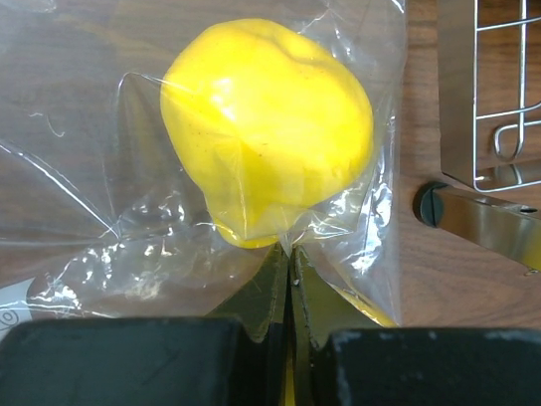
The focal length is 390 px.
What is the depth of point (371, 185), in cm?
18.8
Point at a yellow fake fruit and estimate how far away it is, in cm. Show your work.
Position in the image: (268, 119)
Opposite edges: (197, 38), (322, 200)
Span in the image = √((322 - 197)² + (200 - 38)²) = 205 px
Real span ≈ 7.2 cm
Distance from the camera = focal length × real span / span in the image = 390 × 7.2 / 205 = 13.7 cm
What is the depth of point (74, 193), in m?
0.171
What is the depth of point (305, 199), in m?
0.145
